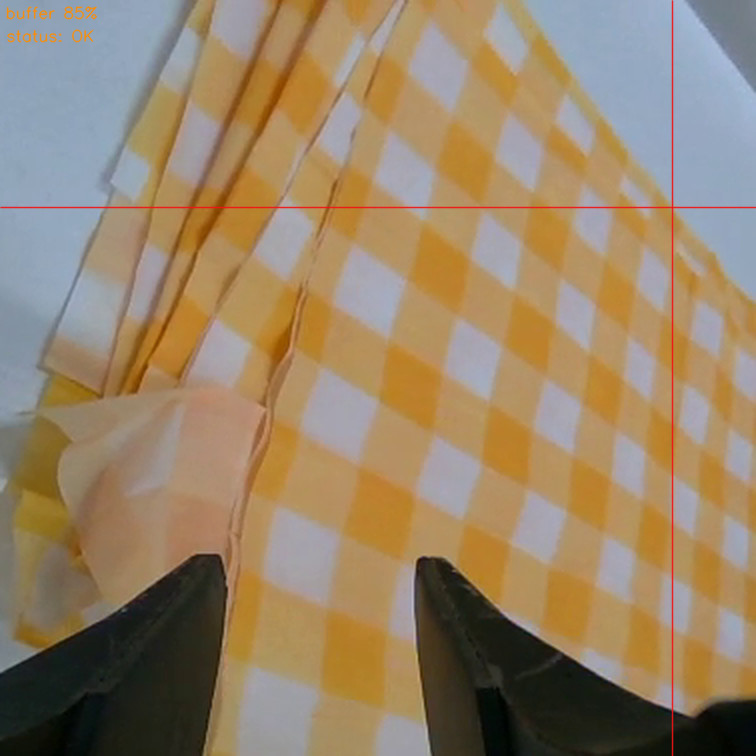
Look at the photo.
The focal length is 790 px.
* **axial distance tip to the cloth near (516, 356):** 160 millimetres
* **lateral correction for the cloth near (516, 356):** right
